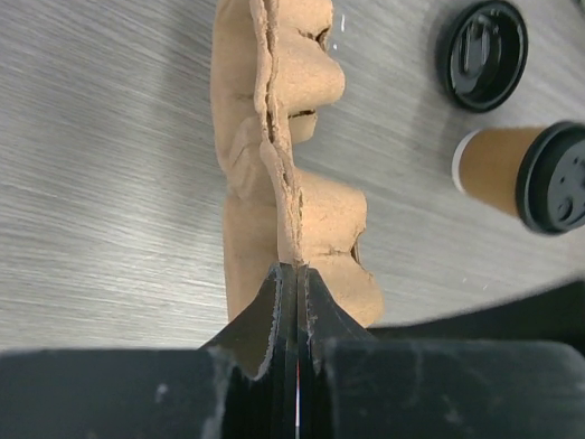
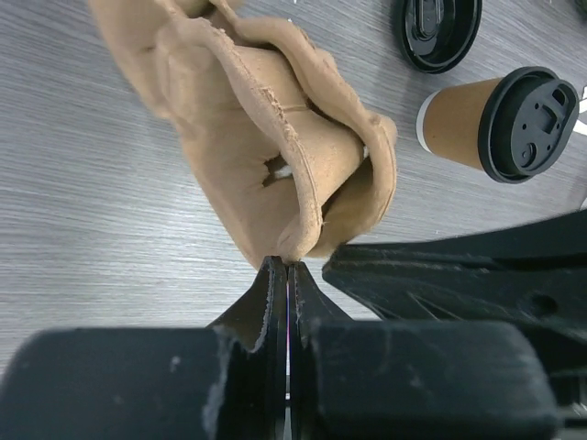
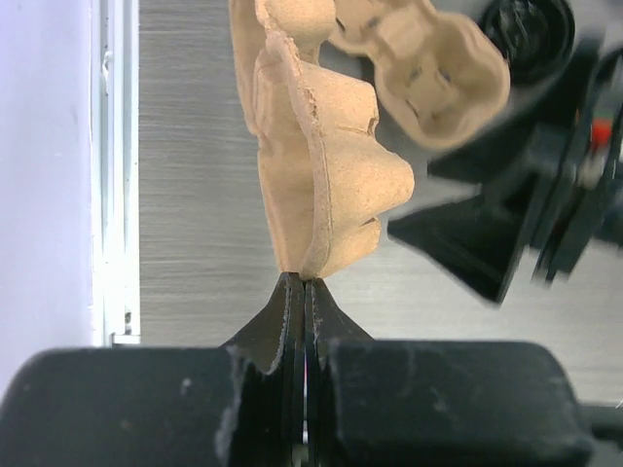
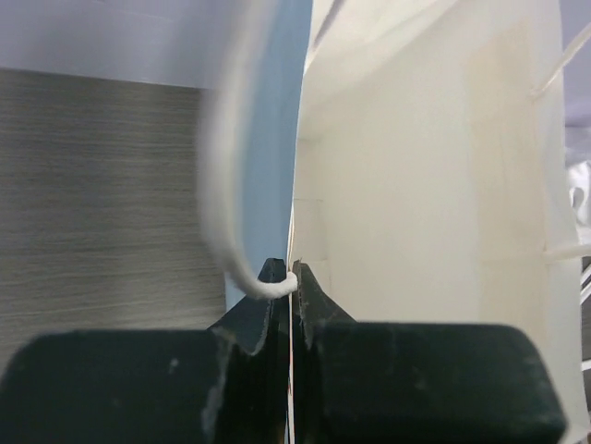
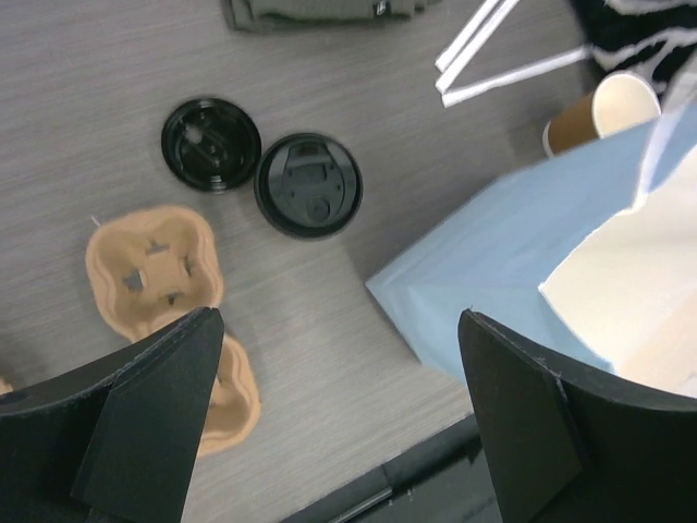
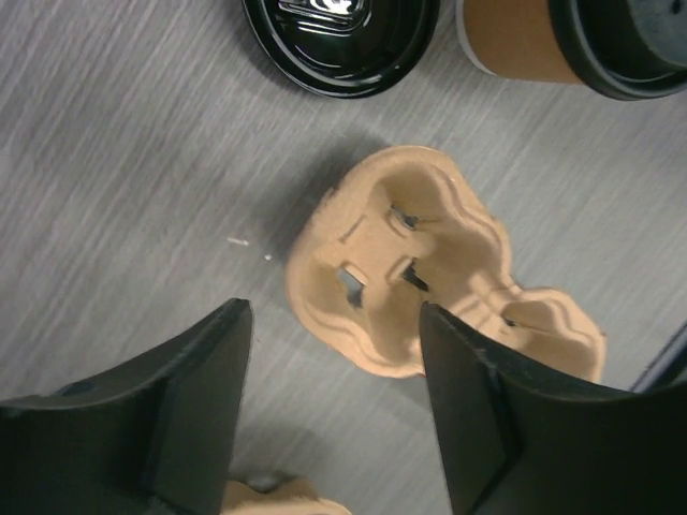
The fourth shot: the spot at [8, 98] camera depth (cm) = 32.0
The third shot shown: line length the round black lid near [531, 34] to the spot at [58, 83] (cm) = 45.0
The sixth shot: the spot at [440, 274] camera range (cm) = 23.7
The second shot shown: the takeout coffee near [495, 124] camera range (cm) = 26.2
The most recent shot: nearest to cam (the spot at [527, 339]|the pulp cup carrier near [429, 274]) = pulp cup carrier near [429, 274]
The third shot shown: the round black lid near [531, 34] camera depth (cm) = 35.9
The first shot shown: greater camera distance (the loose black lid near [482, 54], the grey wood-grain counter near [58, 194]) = loose black lid
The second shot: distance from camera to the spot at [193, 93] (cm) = 16.5
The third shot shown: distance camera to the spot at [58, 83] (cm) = 35.7
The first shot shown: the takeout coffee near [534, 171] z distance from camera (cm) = 30.8
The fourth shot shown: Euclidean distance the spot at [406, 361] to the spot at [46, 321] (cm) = 36.3
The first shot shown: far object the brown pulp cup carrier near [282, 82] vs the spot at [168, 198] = spot at [168, 198]
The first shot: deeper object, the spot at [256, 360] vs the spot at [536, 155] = spot at [536, 155]
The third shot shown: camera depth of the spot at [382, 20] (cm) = 33.2
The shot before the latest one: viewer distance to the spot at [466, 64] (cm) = 49.7
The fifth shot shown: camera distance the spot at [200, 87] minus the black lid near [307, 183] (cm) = 7.9
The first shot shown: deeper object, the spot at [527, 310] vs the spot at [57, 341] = spot at [57, 341]
